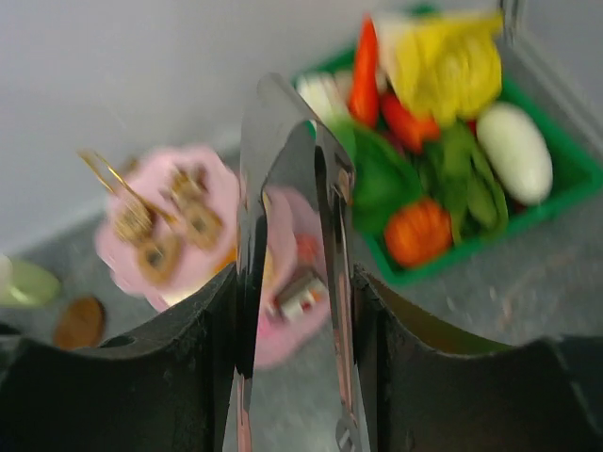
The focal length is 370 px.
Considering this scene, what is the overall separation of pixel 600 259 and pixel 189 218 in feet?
1.425

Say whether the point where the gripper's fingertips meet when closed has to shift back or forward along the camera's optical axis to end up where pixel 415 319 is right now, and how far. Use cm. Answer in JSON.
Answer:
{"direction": "back", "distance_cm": 6.0}

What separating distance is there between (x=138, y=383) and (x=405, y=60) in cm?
45.7

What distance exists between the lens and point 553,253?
0.414 meters

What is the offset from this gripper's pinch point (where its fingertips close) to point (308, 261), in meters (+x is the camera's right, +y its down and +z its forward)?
(0.014, 0.028, 0.350)

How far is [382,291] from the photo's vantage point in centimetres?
11.1

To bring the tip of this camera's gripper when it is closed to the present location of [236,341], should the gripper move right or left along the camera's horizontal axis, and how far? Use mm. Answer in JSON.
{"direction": "left", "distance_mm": 19}

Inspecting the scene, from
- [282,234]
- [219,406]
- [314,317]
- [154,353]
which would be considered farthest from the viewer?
[314,317]

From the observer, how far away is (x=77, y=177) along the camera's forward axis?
0.676m

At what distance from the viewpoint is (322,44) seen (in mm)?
571

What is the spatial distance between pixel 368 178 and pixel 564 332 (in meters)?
0.261

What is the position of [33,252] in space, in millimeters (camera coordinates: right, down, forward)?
(-559, 54, 766)

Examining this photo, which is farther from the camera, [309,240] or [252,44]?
[252,44]

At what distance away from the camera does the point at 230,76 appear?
0.579 metres

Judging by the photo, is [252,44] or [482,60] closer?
[482,60]

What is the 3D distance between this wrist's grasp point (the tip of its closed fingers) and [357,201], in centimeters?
25.3

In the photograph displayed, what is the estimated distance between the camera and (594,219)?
16.21 inches

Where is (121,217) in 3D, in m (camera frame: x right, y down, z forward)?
(-0.178, -0.009, 0.365)

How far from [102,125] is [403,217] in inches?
19.69

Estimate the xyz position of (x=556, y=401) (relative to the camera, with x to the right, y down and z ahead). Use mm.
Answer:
(25, 17, 35)

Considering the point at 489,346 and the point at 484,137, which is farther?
the point at 484,137

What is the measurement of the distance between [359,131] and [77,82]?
0.414 meters

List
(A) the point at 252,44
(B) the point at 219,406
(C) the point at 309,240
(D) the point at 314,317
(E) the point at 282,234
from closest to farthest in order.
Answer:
(B) the point at 219,406
(E) the point at 282,234
(D) the point at 314,317
(C) the point at 309,240
(A) the point at 252,44

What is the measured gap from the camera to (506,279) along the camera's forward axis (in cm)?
42.3

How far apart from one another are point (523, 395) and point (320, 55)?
2.037 ft

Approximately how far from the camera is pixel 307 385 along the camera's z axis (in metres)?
0.459

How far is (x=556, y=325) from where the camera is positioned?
388 millimetres
